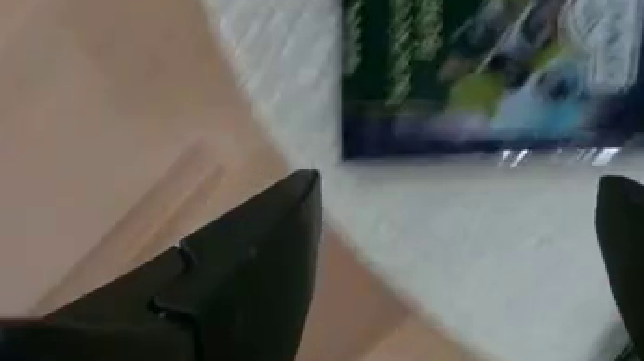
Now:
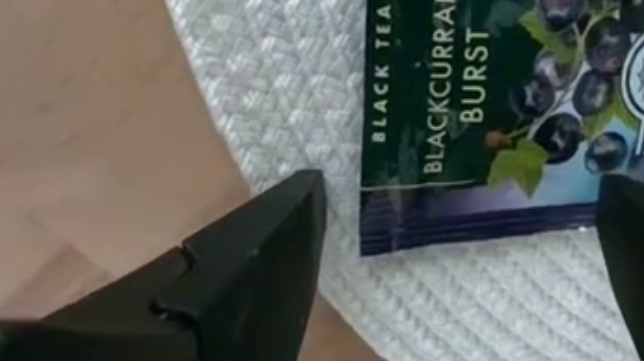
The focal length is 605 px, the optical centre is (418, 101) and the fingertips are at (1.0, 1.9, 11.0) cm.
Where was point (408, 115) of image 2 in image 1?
[377, 49]
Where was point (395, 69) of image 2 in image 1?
[365, 11]
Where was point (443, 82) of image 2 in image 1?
[405, 21]
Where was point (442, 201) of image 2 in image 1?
[411, 122]
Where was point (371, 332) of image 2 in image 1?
[360, 240]
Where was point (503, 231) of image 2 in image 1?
[467, 147]
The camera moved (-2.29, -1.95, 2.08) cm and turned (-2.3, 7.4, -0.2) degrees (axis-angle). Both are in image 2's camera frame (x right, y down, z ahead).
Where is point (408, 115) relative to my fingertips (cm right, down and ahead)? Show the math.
In image 1: (377, 49)
Lens distortion: small
Corrected for the turn = (377, 49) rotated by (2.3, -7.4, 0.2) degrees = (297, 23)
Shift in x = 297 - 408 = -111 px
Pixels from centre = 297 - 418 = -121 px
Depth = (focal length × move right - pixels from centre × move ahead) / shift = (605 × (-2.29) - (-121) × 2.08) / (-111) = (-1385.45 - (-251.68)) / (-111) = -1133.77 / (-111) = 10.2 cm
Right of the camera = (x - centre x) × depth / focal length = (408 - 418) × 10.2 / 605 = -0.2 cm
Down from the camera = (y - centre y) × depth / focal length = (115 - 101) × 10.2 / 605 = 0.2 cm
Offset = (right, down, depth) - fingertips = (-0.2, 0.2, 10.2) - (1.0, 1.9, 11.0) = (-1.2, -1.7, -0.8) cm
If I closed now, would that point be between the fingertips? maybe
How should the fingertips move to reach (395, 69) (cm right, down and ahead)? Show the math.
In image 1: (365, 11)
Lens distortion: small
Corrected for the turn = (365, 11) rotated by (2.3, -7.4, 0.2) degrees = (285, -16)
Shift in x = 285 - 395 = -110 px
Pixels from centre = 285 - 418 = -133 px
Depth = (focal length × move right - pixels from centre × move ahead) / shift = (605 × (-2.29) - (-133) × 2.08) / (-110) = (-1385.45 - (-276.64)) / (-110) = -1108.81 / (-110) = 10.1 cm
Right of the camera = (x - centre x) × depth / focal length = (395 - 418) × 10.1 / 605 = -0.4 cm
Down from the camera = (y - centre y) × depth / focal length = (69 - 101) × 10.1 / 605 = -0.5 cm
Offset = (right, down, depth) - fingertips = (-0.4, -0.5, 10.1) - (1.0, 1.9, 11.0) = (-1.4, -2.4, -0.9) cm
If I closed now, would that point be between the fingertips? no
